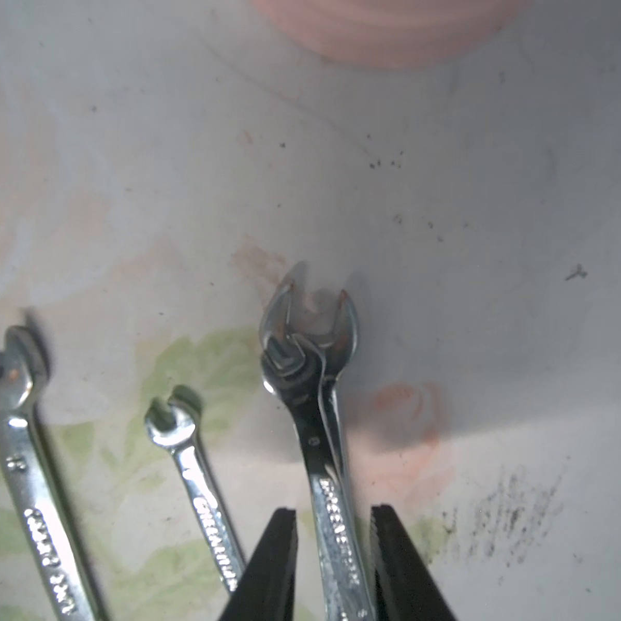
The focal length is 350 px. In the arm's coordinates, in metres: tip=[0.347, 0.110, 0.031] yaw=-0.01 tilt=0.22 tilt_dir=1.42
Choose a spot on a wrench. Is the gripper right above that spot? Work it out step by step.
Wrench: at (309, 420)
Spot straight below the gripper: (323, 483)
Offset right in the image ~ -0.004 m
Offset up in the image ~ 0.021 m
Image right, in the arm's axes = (cos(yaw), sin(yaw)) = (cos(-0.01), sin(-0.01)) = (1.000, -0.010)
Image up, in the arm's axes = (-sin(yaw), cos(yaw)) = (0.010, 1.000)
Move = offset right * image right + offset up * image up = -0.004 * (1.000, -0.010) + 0.021 * (0.010, 1.000) = (-0.004, 0.021) m
Goal = tip + move = (0.347, 0.110) + (-0.004, 0.021) = (0.343, 0.131) m
Length of the move = sqrt((-0.004)**2 + 0.021**2) = 0.021 m
Lined up (within 0.02 m)? 0.021 >= 0.02, so no
